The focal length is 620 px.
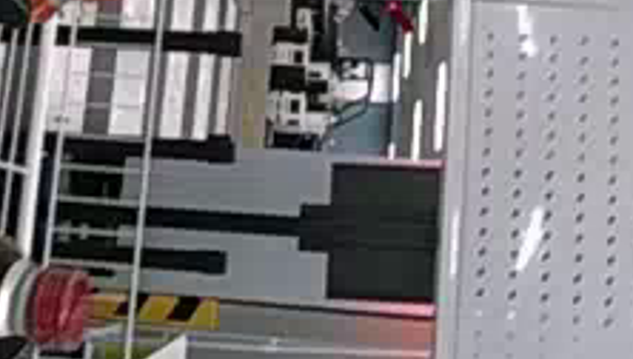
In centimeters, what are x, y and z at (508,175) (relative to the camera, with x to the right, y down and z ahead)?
(15.2, -0.3, 50.1)

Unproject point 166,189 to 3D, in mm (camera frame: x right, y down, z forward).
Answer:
(-553, 36, 2239)

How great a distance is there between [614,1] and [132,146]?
139.0 cm

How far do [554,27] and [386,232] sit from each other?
0.938 metres

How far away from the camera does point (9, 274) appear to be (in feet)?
0.905

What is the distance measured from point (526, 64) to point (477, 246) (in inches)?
6.04

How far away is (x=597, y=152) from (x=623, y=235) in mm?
68

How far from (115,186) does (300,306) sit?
0.830 meters

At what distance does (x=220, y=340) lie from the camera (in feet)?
7.008

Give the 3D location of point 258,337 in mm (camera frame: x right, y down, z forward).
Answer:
(-191, 508, 1974)

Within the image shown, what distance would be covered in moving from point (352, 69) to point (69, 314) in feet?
31.208

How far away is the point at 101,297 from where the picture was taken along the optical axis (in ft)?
7.123

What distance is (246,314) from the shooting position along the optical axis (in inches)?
84.83

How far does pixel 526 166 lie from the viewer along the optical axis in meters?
0.502

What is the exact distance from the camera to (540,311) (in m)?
0.491

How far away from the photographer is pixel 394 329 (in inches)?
83.76

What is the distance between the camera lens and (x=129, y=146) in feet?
5.521

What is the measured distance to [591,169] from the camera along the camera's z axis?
0.503 meters
